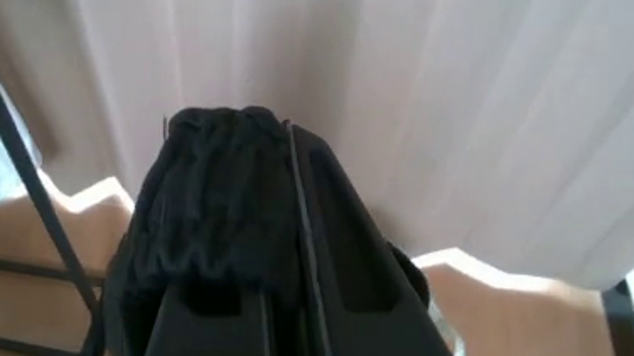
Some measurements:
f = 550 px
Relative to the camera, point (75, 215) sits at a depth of 120 centimeters.
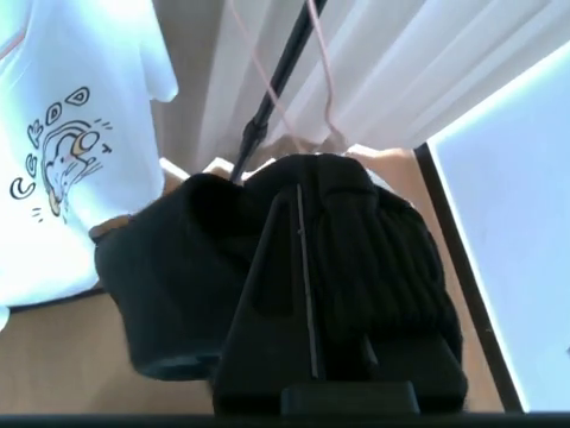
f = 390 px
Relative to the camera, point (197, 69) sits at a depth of 81 centimeters.
